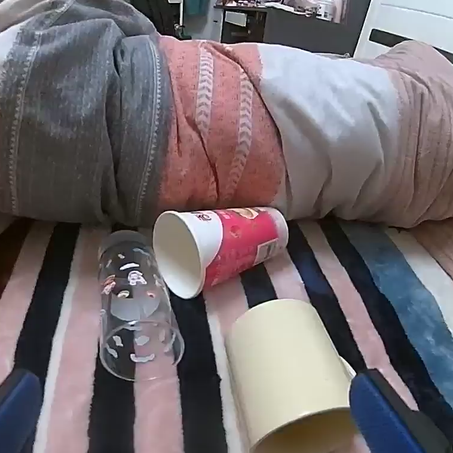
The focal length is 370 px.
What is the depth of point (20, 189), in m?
0.311
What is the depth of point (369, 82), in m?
0.330
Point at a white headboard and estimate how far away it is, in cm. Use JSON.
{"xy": [451, 12], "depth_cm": 69.2}
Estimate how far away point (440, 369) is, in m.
0.284
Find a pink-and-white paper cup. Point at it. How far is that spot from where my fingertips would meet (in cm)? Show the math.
Where the fingertips would meet: pixel (195, 359), depth ≈ 13.1 cm
Pink-and-white paper cup: pixel (202, 250), depth ≈ 30.4 cm
Ahead = object depth − fingertip depth = 30.4 − 13.1 = 17.3 cm
Right of the fingertips ≈ 0.5 cm
Down from the fingertips ≈ -4.6 cm
Distance = √(ahead² + right² + down²) = √(17.3² + 0.5² + (-4.6)²) = 17.9 cm
